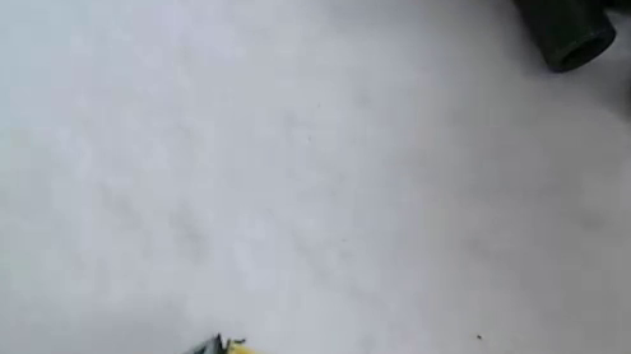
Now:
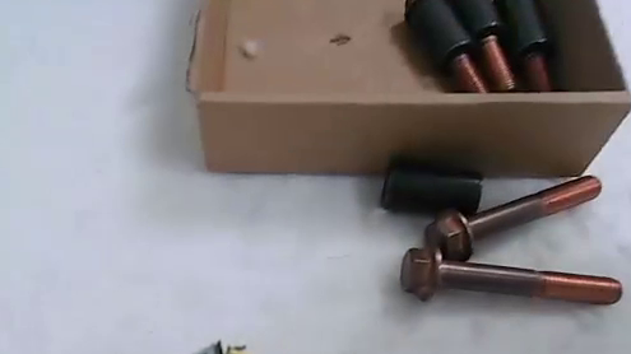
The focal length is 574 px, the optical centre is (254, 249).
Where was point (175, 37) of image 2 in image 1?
out of view
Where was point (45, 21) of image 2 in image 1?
out of view
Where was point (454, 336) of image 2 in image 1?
out of view
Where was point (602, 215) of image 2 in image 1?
out of view
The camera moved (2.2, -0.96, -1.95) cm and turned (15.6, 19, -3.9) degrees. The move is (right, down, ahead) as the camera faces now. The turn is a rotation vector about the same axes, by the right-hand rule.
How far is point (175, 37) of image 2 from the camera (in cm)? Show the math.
Same point in image 1: out of view, so can't triangulate
Depth by eye ≈ 38.2 cm
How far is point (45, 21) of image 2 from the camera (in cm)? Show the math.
Same point in image 1: out of view, so can't triangulate
Depth by eye ≈ 37.6 cm
